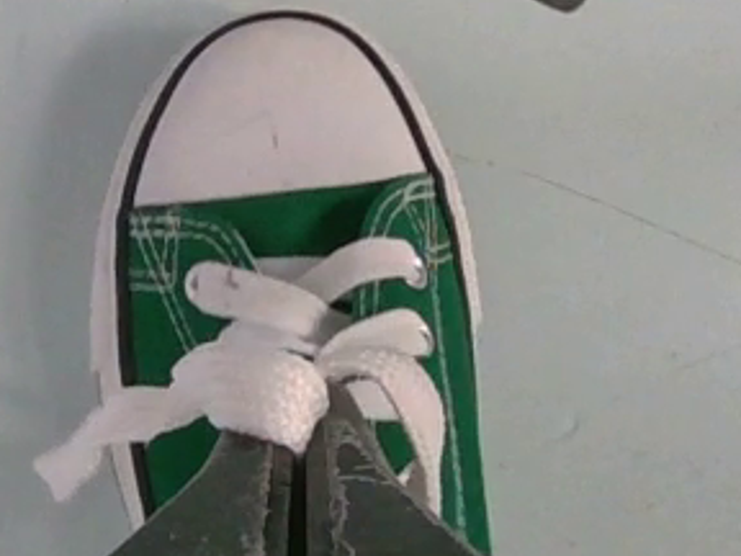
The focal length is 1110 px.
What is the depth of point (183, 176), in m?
0.26
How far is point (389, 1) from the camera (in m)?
0.32
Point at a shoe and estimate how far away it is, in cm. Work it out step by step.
Pixel: (286, 284)
Opposite edges: (99, 257), (476, 290)
Size in the image = sqrt((476 - 99)^2 + (290 - 257)^2) = 378 px
Actual size ≈ 9.1 cm
Depth = focal length * actual size / size in the image = 1110 * 9.1 / 378 = 26.7 cm
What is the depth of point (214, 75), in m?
0.27
